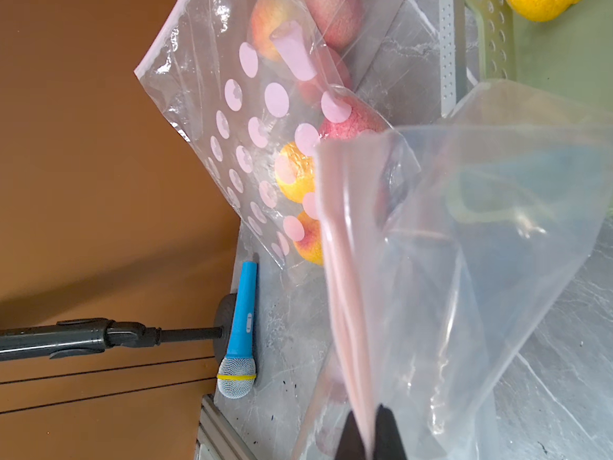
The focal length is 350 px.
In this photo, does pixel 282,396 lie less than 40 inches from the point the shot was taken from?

Yes.

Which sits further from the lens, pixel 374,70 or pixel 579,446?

Pixel 374,70, I'd say.

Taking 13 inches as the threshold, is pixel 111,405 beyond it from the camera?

Yes.

